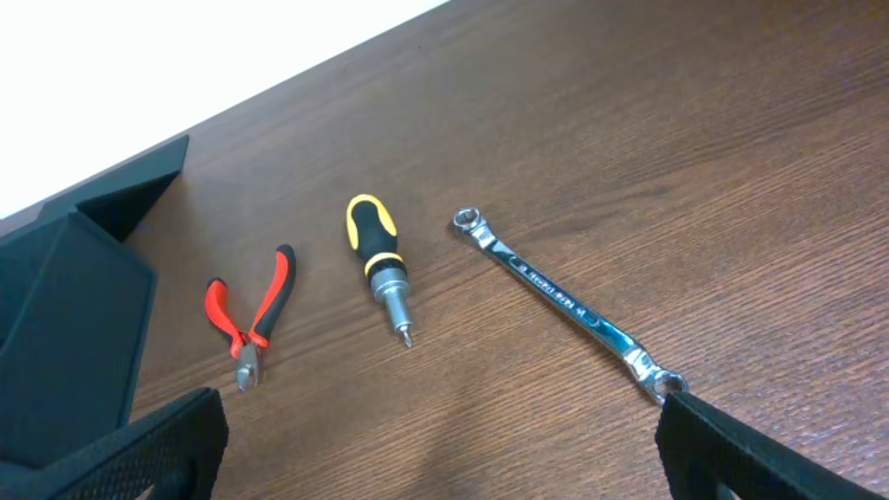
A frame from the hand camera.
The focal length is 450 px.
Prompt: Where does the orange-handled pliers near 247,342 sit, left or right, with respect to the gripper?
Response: Left.

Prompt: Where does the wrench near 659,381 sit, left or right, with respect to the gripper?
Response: Right.

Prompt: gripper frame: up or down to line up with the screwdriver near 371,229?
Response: Down.

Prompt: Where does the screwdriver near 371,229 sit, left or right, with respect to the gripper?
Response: Left.

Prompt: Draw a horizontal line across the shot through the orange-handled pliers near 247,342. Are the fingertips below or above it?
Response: Below.

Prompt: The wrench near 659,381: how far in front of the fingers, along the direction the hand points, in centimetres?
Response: 8.7 centimetres.

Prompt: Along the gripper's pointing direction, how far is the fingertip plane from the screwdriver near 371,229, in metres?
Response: 0.197 metres.

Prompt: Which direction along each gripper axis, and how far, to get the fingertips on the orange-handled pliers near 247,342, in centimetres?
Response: Left: 12.6 centimetres, then down: 10.5 centimetres, then forward: 16.7 centimetres.

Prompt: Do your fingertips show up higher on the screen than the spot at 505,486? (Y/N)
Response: Y.

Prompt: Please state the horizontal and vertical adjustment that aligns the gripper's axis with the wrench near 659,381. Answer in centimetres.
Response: Right: 9.7 centimetres, then down: 6.6 centimetres.

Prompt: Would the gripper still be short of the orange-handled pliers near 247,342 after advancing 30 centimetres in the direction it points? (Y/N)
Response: N.

